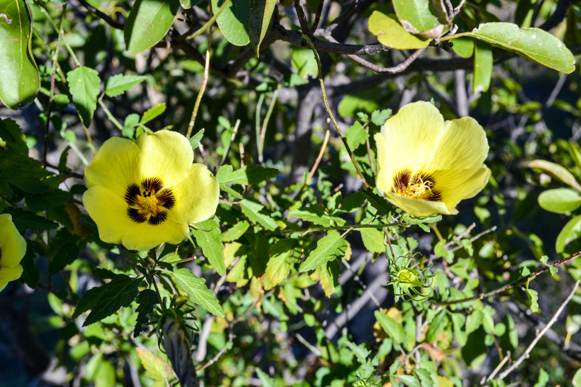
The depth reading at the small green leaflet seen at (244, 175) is 26.4 cm.
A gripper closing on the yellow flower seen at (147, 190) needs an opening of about 6.4 cm.
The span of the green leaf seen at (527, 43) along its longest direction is 5.6 cm.
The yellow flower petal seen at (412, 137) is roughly 2.8 cm across.
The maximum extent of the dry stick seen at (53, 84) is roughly 9.0 cm.
